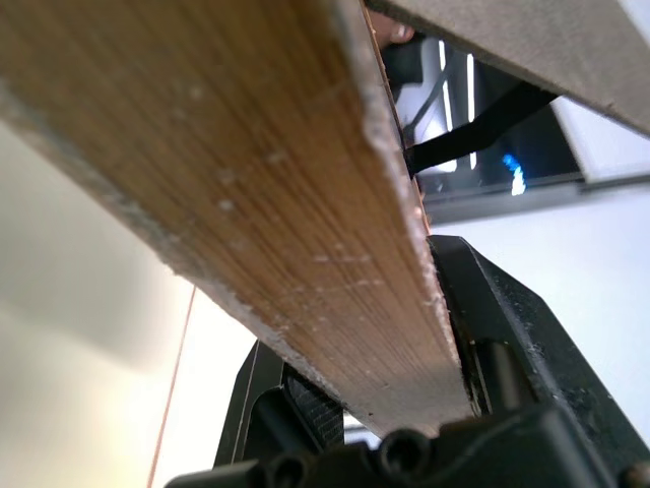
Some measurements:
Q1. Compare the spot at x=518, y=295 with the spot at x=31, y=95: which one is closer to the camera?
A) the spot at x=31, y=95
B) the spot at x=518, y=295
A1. A) the spot at x=31, y=95

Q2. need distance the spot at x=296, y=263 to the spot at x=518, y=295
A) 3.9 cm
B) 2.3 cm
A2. A) 3.9 cm

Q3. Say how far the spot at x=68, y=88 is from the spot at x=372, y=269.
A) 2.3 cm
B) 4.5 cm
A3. B) 4.5 cm

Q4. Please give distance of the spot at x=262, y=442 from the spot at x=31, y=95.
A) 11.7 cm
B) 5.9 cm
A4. B) 5.9 cm

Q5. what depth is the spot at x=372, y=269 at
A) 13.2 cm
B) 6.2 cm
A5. B) 6.2 cm

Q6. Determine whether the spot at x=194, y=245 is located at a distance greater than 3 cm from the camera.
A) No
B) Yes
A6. B) Yes

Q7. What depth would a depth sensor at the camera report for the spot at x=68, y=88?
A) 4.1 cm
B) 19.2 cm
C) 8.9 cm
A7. A) 4.1 cm

